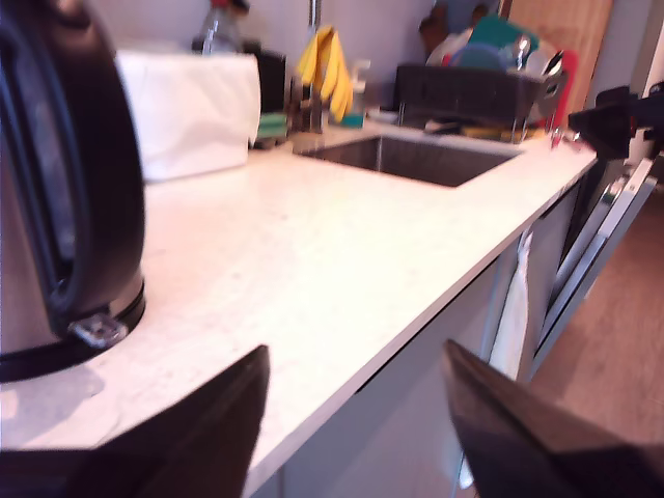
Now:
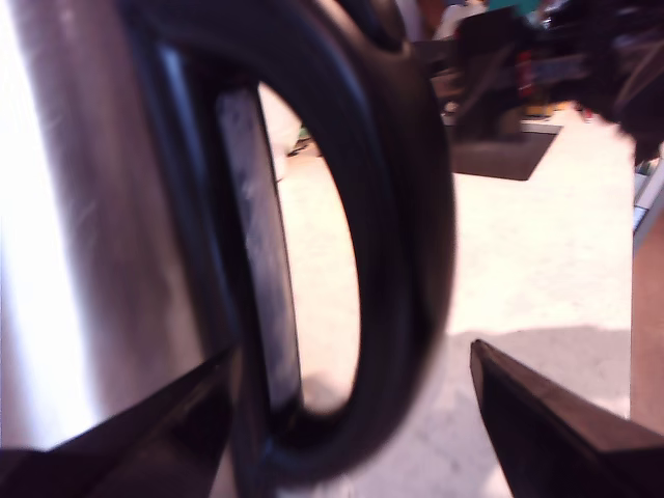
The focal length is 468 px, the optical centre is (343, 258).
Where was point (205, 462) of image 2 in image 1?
on the gripper
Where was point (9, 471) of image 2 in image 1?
on the gripper
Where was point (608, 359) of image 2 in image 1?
[412, 307]
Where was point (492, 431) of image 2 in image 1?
on the gripper
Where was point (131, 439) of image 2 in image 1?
on the gripper
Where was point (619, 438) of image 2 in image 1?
on the gripper
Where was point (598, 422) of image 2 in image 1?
on the gripper
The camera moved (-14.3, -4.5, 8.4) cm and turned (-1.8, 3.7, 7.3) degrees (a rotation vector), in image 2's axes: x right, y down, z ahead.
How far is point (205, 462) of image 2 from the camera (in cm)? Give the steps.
Match in image 1: it moves with the camera, so can't triangulate
Estimated depth ≈ 10.8 cm
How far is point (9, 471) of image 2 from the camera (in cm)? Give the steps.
Match in image 1: it moves with the camera, so can't triangulate
Estimated depth ≈ 5.6 cm
